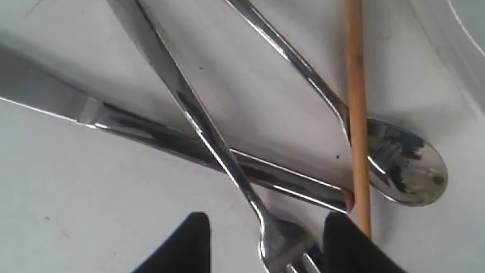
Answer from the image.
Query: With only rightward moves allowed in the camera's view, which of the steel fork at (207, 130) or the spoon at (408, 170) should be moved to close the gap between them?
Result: the steel fork
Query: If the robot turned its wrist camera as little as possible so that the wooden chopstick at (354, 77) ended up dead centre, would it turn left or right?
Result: right
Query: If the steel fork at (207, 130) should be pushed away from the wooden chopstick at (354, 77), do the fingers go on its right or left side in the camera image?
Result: right
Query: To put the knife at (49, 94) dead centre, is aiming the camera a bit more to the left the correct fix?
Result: yes
